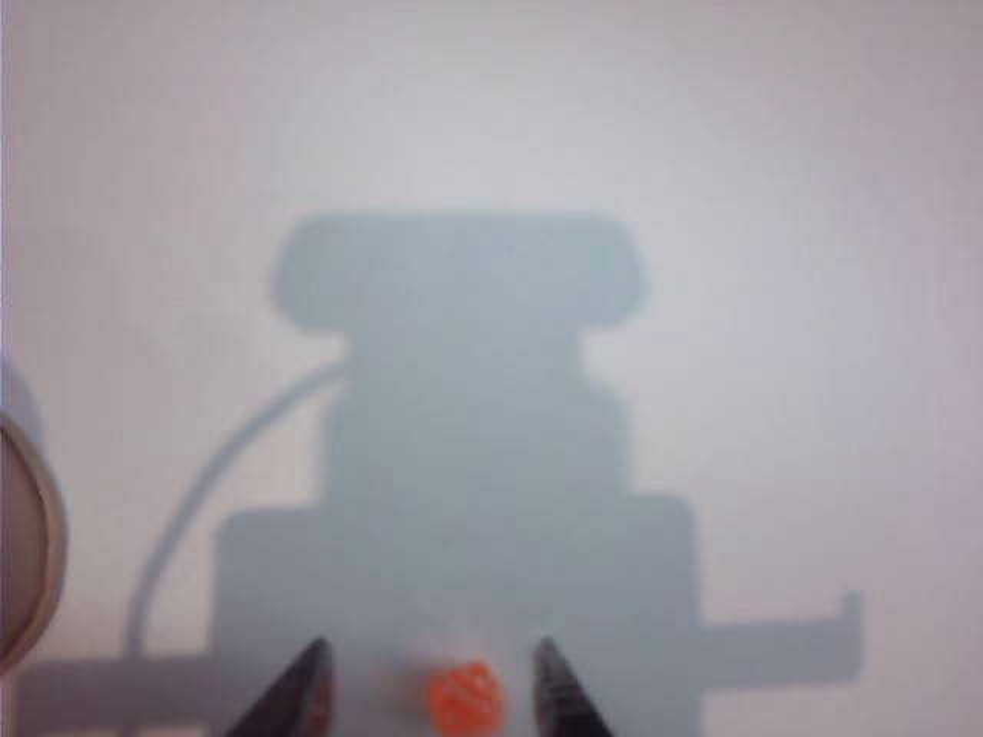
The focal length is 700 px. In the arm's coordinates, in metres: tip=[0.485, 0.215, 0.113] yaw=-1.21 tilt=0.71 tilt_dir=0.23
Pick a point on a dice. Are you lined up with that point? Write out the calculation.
Dice: pixel (463, 697)
Going straight down, the gripper lands at: (432, 572)
Gap right in the picture: about 0.008 m
Gap up in the picture: about -0.025 m
Picture right, in the arm's axes = (cos(yaw), sin(yaw)) = (cos(-1.21), sin(-1.21)) = (0.353, -0.936)
Picture up, in the arm's axes = (-sin(yaw), cos(yaw)) = (0.936, 0.353)
Move = gap right * picture right + gap up * picture up = 0.008 * (0.353, -0.936) + (-0.025) * (0.936, 0.353) = (-0.021, -0.016) m
New position = tip + move = (0.485, 0.215) + (-0.021, -0.016) = (0.464, 0.199) m
Distance to move = sqrt((-0.021)^2 + (-0.016)^2) = 0.026 m
Lined up (within 0.02 m)? 0.026 >= 0.02, so no
